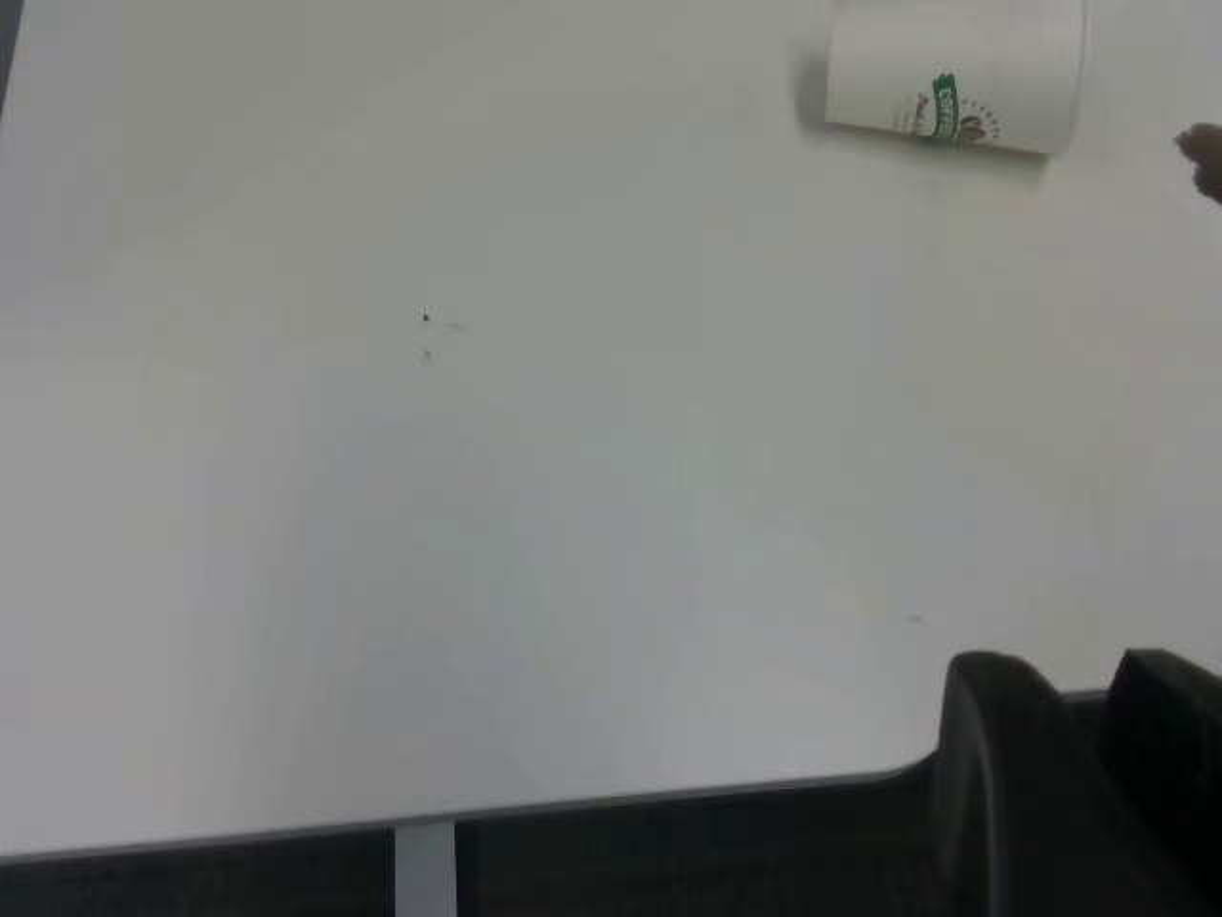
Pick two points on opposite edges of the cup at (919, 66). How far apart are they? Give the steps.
Physical size ≈ 12.0 cm
Endpoints: (829, 60), (1080, 78)
Size in pixels = √((1080 - 829)² + (78 - 60)²) = 252 px
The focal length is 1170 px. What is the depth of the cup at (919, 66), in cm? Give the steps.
Depth = focal length · physical size / size in pixels = 1170 · 12.0 / 252 = 55.7 cm
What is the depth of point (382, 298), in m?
0.571
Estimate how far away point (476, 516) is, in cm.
51.9
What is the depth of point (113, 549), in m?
0.508
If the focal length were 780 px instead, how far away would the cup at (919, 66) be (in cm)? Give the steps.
Depth = focal length · physical size / size in pixels = 780 · 12.0 / 252 = 37.1 cm
